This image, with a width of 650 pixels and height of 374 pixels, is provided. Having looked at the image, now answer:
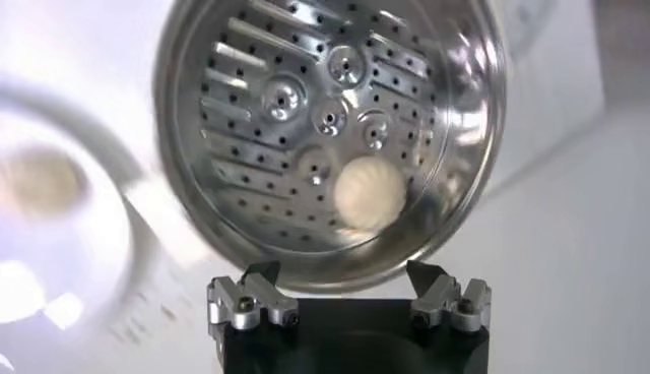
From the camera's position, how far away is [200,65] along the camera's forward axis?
282 millimetres

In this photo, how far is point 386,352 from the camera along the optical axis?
0.127 m

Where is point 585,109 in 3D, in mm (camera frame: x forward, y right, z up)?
(643, 501, 154)

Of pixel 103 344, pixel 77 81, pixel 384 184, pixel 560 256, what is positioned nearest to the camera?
pixel 384 184

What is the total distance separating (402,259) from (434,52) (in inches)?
8.40

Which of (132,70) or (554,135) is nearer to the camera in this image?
(132,70)

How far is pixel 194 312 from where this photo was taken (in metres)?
0.486

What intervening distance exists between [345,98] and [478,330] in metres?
0.244

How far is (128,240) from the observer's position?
0.412m

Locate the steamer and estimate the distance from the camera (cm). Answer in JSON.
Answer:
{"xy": [304, 112], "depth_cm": 32.3}

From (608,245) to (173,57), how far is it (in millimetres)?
748

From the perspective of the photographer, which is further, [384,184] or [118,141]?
[118,141]

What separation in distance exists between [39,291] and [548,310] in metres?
0.790

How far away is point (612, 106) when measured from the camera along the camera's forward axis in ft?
2.206

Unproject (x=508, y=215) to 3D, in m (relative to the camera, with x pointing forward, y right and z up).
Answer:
(0.576, 0.313, -0.048)

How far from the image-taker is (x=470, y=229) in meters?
0.572

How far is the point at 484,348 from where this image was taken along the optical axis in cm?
13.9

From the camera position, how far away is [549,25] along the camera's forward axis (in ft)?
1.846
